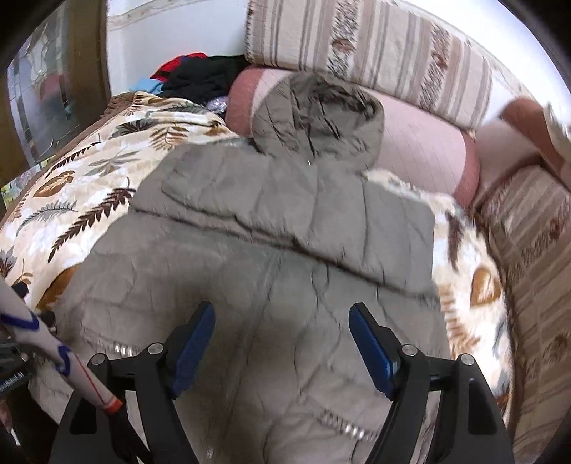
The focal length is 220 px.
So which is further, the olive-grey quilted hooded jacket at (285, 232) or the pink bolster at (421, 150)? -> pink bolster
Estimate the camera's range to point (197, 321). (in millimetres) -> 89
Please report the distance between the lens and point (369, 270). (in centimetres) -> 25.1
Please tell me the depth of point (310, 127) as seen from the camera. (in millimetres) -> 450
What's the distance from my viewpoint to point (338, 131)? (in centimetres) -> 44.8
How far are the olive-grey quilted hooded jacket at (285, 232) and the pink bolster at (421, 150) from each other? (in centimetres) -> 48.2
